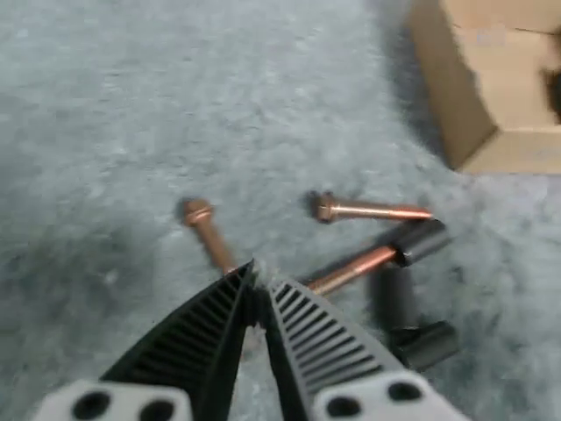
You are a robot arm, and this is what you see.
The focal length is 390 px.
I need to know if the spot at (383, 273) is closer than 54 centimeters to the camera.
Yes.
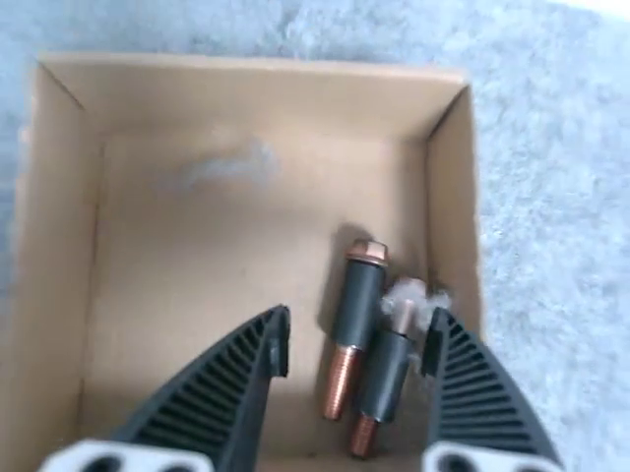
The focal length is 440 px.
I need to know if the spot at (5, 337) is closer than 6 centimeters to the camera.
No.
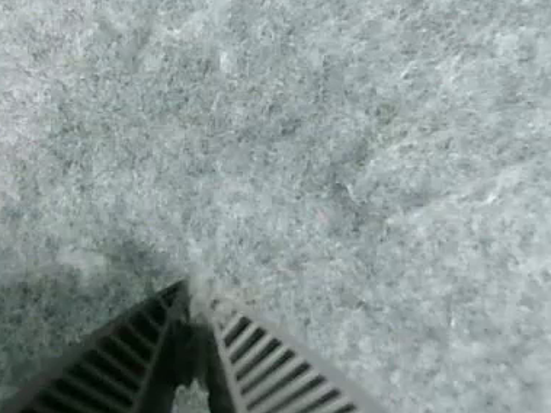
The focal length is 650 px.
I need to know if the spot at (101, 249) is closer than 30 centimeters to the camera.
Yes.
